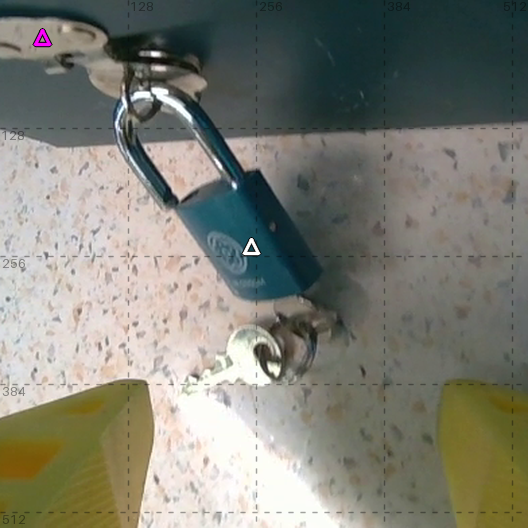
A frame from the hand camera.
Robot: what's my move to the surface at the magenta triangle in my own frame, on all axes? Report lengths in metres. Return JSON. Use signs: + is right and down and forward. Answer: {"right_m": -0.035, "down_m": -0.062, "forward_m": 0.006}
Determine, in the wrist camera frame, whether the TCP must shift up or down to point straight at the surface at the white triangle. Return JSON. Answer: {"value": "up"}
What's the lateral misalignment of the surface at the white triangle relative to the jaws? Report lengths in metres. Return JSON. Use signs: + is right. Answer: {"right_m": -0.008}
